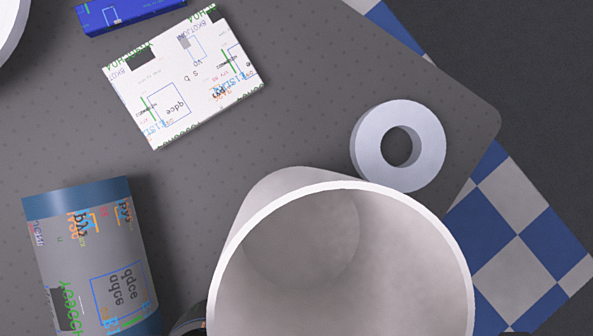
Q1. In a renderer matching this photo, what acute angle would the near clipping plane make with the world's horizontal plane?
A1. 6 degrees

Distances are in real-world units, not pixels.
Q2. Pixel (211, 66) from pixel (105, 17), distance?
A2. 81 mm

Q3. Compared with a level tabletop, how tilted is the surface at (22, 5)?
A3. 86 degrees

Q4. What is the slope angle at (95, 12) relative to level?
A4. 0 degrees

